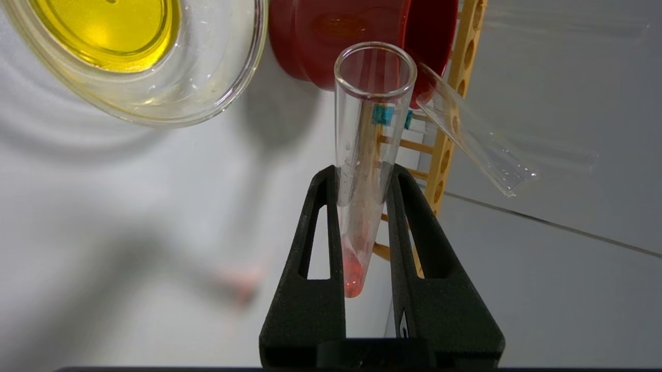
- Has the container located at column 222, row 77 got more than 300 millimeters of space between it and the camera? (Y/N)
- N
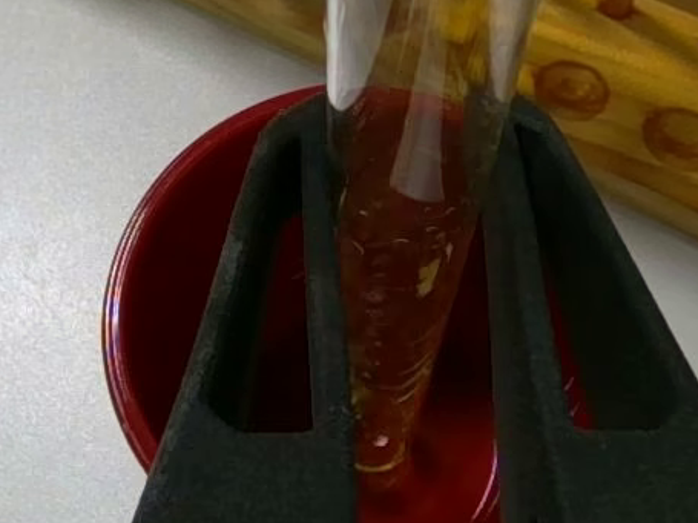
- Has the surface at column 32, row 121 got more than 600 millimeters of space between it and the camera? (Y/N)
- N
